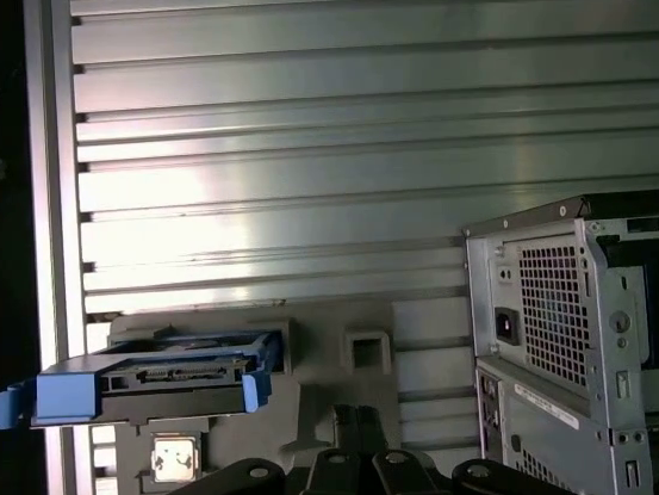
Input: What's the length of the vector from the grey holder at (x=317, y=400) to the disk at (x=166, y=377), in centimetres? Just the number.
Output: 17.1
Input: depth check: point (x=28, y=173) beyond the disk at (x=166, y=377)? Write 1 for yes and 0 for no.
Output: 1
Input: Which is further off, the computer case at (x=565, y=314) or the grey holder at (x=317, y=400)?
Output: grey holder
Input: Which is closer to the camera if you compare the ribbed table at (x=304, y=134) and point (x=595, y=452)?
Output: point (x=595, y=452)
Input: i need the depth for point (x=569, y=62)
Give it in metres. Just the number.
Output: 0.387
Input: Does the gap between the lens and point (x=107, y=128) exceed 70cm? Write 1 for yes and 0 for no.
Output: 0
